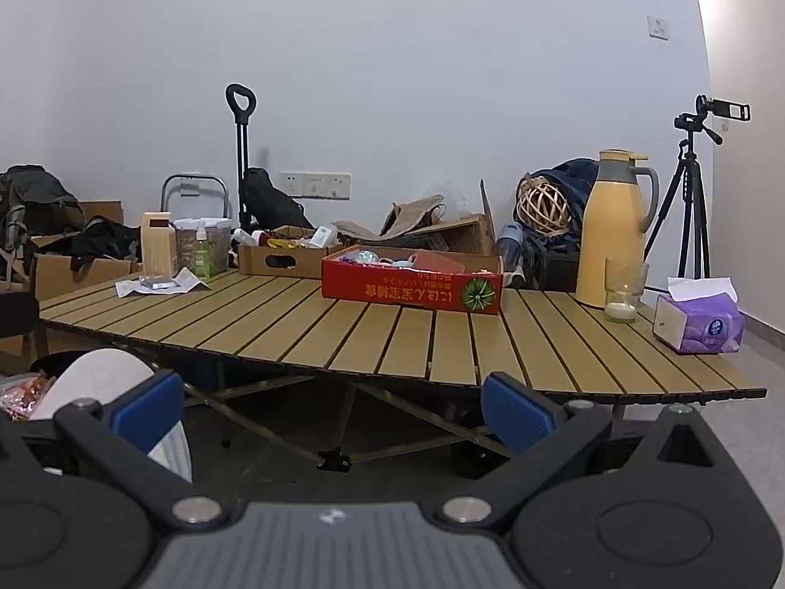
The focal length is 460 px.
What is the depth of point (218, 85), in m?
1.60
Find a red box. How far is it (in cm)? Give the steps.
Position in the image: (475, 293)
Edge pixels: (322, 269), (501, 286)
Apparent span = √((501 - 322)² + (286 - 269)²) = 180 px
True span ≈ 31.3 cm
Depth = focal length × true span / apparent span = 460 × 31.3 / 180 = 80.0 cm
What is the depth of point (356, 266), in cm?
80.3
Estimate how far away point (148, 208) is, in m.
1.74
